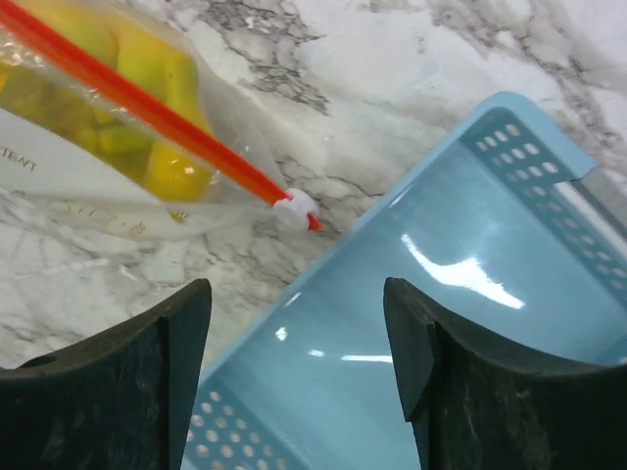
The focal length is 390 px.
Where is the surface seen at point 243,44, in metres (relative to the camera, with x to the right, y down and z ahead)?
(-0.055, -0.147, 0.292)

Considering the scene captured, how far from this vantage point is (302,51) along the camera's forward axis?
11.34 inches

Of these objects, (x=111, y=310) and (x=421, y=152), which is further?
(x=111, y=310)

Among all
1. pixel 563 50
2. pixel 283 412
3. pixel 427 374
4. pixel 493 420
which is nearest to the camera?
pixel 493 420

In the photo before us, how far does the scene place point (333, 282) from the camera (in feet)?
0.99

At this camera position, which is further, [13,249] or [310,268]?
[13,249]

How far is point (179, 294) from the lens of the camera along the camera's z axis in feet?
0.40

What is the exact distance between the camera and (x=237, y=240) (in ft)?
1.01

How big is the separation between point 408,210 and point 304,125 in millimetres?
101

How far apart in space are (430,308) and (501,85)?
0.24m

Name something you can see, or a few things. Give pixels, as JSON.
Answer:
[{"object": "white slider", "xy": [296, 209]}]

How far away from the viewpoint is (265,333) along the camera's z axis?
0.31 meters

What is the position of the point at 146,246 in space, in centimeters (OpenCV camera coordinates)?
(-13.9, 0.8, 31.6)

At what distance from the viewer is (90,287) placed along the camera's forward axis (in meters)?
0.33

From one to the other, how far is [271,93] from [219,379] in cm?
22.8

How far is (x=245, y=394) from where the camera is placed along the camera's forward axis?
0.31 meters

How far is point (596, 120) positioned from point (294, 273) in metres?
0.25

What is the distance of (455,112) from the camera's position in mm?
281
